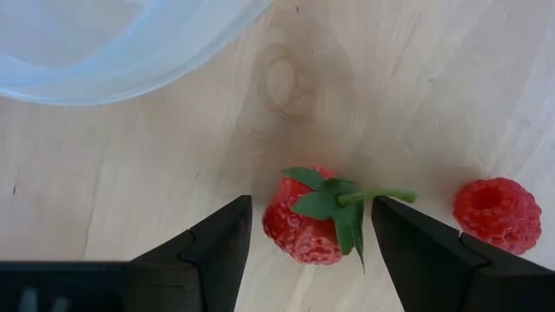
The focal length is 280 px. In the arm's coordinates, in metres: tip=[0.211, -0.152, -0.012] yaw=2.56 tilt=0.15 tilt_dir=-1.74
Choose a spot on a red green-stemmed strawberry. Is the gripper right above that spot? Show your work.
Red green-stemmed strawberry: at (305, 219)
Where the gripper would land: (306, 207)
Offset right in the picture ≈ -0.001 m
Offset up in the picture ≈ 0.003 m
Picture right, in the arm's axes = (cos(yaw), sin(yaw)) = (cos(2.56), sin(2.56)) = (-0.836, 0.549)
Picture up, in the arm's axes = (-sin(yaw), cos(yaw)) = (-0.549, -0.836)
Move = offset right · picture right + offset up · picture up = -0.001 · (-0.836, 0.549) + 0.003 · (-0.549, -0.836) = (-0.001, -0.003) m
Goal = tip + move = (0.211, -0.152) + (-0.001, -0.003) = (0.210, -0.155) m
Distance to move = √((-0.001)² + (-0.003)²) = 0.003 m
Lined up (within 0.02 m)? 0.003 < 0.02, so yes
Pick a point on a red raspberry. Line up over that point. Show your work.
Red raspberry: at (497, 215)
Where the gripper would land: (306, 207)
Offset right in the picture ≈ 0.060 m
Offset up in the picture ≈ 0.005 m, ignoring height (the point only appears below the landing spot because of the viewpoint)
Picture right, in the arm's axes = (cos(yaw), sin(yaw)) = (cos(2.56), sin(2.56)) = (-0.836, 0.549)
Picture up, in the arm's axes = (-sin(yaw), cos(yaw)) = (-0.549, -0.836)
Move = offset right · picture right + offset up · picture up = 0.060 · (-0.836, 0.549) + 0.005 · (-0.549, -0.836) = (-0.053, 0.029) m
Goal = tip + move = (0.211, -0.152) + (-0.053, 0.029) = (0.158, -0.123) m
Distance to move = √((-0.053)² + 0.029²) = 0.060 m
Lined up already (within 0.02 m)? 0.060 ≥ 0.02, so no
